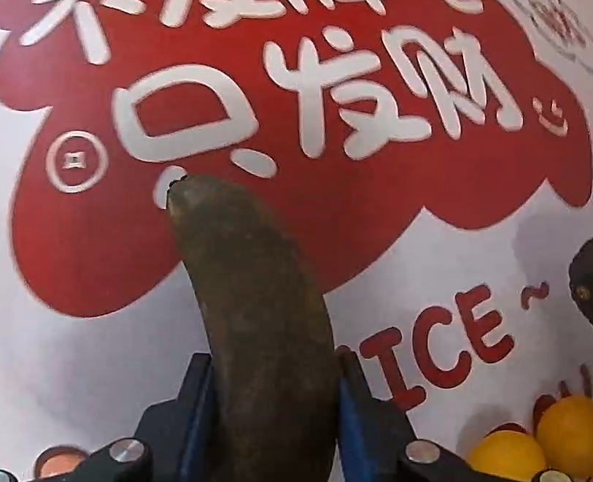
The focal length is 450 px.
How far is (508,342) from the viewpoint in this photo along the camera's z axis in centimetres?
16.9

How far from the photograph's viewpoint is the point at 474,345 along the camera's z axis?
0.17 metres

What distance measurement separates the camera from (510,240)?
18.7cm

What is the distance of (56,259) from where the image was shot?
0.484 feet

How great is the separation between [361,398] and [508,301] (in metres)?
0.11

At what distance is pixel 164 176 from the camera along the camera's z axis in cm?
16.8

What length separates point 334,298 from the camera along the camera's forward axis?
0.16 m

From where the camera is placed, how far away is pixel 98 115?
17.3 cm

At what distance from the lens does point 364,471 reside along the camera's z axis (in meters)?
0.08

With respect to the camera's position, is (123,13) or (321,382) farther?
(123,13)

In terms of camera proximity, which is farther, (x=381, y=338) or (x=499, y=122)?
(x=499, y=122)

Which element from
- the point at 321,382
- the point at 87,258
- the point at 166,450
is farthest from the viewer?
the point at 87,258

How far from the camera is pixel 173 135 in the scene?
176 mm

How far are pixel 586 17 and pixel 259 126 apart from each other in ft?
1.10

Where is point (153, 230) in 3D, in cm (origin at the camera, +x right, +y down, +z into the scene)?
(-5.2, -0.4, 15.9)

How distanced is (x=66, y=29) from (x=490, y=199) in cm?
22.5

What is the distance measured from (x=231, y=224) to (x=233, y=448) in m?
0.06

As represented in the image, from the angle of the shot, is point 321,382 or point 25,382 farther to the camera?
point 25,382

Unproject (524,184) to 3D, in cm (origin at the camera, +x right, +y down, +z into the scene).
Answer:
(11.4, -2.9, 20.2)

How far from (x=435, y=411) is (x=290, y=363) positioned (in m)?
0.08

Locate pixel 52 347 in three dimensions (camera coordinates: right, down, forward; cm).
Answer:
(-8.4, 3.7, 13.6)

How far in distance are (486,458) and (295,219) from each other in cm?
11.2

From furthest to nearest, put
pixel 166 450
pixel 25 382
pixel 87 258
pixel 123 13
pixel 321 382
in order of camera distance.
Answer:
pixel 123 13, pixel 87 258, pixel 25 382, pixel 321 382, pixel 166 450
